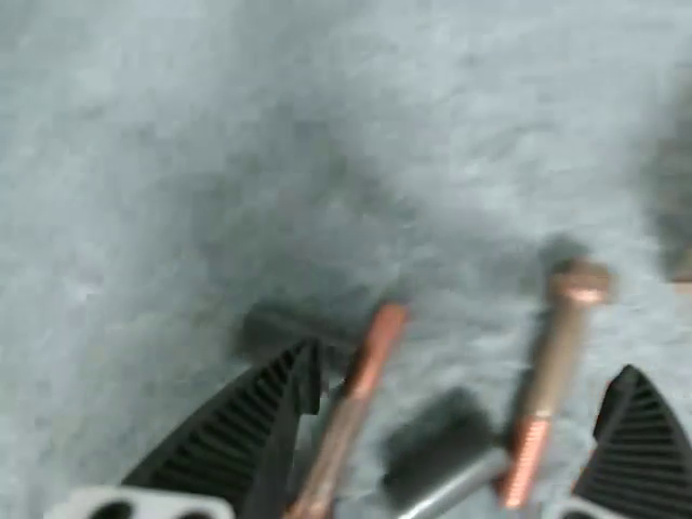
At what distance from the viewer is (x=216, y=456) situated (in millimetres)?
86

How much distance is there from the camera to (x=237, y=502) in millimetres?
78

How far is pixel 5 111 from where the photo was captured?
17.0cm

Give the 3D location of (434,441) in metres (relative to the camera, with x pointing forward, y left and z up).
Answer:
(0.146, -0.023, -0.054)

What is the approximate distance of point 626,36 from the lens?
6.38 inches

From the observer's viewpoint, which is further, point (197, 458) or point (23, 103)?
point (23, 103)

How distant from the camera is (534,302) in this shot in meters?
0.15

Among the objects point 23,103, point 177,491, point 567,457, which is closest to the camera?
point 177,491

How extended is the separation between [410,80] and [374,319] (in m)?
0.08

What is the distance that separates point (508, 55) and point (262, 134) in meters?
0.09

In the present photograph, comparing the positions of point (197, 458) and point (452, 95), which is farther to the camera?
point (452, 95)

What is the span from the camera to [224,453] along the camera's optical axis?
0.284 ft

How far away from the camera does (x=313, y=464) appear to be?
14.3 centimetres

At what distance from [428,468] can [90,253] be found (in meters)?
0.13

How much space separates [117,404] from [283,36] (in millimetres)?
134

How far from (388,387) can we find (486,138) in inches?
3.39

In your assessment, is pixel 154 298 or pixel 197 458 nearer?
pixel 197 458

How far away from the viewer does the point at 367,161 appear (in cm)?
16.1

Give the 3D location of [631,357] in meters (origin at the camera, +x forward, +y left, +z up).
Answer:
(0.149, -0.084, -0.030)

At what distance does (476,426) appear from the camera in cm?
14.5

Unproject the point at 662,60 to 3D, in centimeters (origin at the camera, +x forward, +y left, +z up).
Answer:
(16.0, -10.0, 6.6)

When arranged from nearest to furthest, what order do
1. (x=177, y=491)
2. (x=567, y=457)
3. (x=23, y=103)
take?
1. (x=177, y=491)
2. (x=567, y=457)
3. (x=23, y=103)

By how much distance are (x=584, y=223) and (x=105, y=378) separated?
0.16m
